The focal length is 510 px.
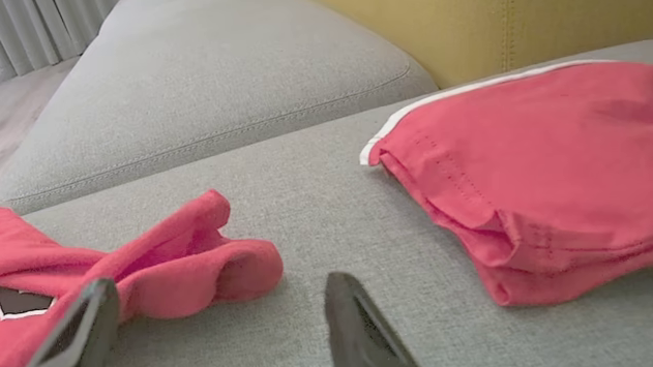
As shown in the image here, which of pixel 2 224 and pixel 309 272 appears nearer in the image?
pixel 309 272

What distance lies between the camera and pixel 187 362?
0.635ft

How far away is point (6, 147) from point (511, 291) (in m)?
2.163

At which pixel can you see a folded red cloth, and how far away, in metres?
(636, 158), 0.217 metres

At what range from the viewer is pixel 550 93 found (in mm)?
288

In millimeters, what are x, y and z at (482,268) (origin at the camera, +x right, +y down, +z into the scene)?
(59, 33, 210)

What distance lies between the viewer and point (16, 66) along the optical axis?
3.272 meters

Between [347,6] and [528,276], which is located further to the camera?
[347,6]

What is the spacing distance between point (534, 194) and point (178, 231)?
5.50 inches

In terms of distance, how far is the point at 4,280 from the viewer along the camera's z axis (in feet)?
0.765

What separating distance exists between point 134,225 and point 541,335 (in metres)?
0.227

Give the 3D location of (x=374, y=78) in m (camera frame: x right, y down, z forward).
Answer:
(0.049, -0.114, 0.604)

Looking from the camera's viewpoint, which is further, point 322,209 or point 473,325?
point 322,209

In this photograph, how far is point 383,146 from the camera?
26.8 centimetres

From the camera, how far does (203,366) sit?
0.626 feet

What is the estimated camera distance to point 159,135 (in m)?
0.562

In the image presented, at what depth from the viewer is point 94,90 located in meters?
0.727

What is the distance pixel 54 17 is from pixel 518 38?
3.466 meters
